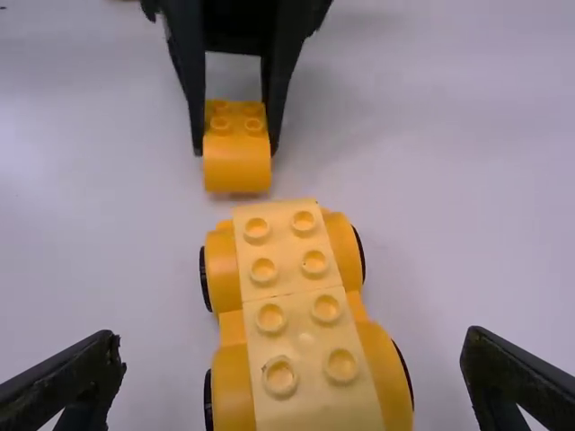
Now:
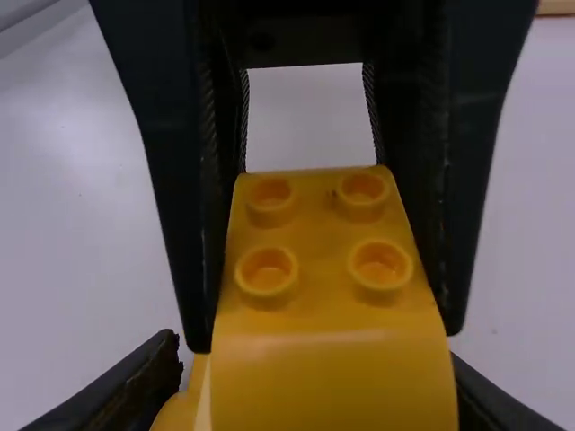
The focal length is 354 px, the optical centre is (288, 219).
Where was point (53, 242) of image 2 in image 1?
[14, 248]
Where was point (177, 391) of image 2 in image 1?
on the gripper
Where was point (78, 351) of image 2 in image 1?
[68, 329]
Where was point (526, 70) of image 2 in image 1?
[403, 35]
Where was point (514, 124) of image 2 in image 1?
[393, 87]
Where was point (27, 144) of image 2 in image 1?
out of view
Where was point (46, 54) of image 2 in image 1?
out of view
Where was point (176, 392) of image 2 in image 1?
on the gripper
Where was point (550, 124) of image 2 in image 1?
[419, 84]
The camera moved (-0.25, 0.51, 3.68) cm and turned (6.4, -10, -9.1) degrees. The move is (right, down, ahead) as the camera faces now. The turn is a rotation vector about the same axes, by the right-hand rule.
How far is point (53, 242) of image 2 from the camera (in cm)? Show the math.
Match in image 1: (14, 248)
Lens distortion: small
Corrected for the turn = (14, 248) rotated by (-6.4, 10, 9.1) degrees = (96, 248)
Shift in x = 96 - 53 = 43 px
Pixels from centre = 96 - 288 = -192 px
Depth = (focal length * move right - pixels from centre * move ahead) / shift = (354 * (-0.25) - (-192) * 3.68) / 43 = (-88.5 - (-706.56)) / 43 = 618.06 / 43 = 14.4 cm
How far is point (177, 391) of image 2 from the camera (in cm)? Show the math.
Match in image 1: it moves with the camera, so can't triangulate
Depth by eye ~ 8.4 cm
